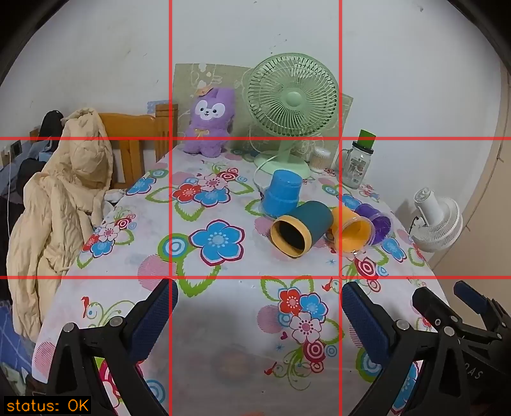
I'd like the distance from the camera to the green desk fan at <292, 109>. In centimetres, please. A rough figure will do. Around 37 cm.
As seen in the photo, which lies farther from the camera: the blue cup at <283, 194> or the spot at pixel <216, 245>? The more distant is the blue cup at <283, 194>.
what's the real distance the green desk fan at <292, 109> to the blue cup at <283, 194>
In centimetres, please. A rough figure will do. roughly 20 cm
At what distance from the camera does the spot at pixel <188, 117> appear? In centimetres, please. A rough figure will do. I'd estimate 56 cm.
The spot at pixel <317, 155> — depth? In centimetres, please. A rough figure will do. That's 58 cm.
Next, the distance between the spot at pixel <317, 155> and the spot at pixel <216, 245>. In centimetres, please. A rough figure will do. Close to 46 cm.
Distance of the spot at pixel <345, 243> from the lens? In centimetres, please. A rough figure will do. Looks like 34 cm.
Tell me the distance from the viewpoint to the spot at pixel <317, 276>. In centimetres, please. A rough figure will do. I'd estimate 28 cm.
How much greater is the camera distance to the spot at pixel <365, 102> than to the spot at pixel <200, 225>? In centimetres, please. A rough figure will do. Roughly 20 cm farther from the camera.
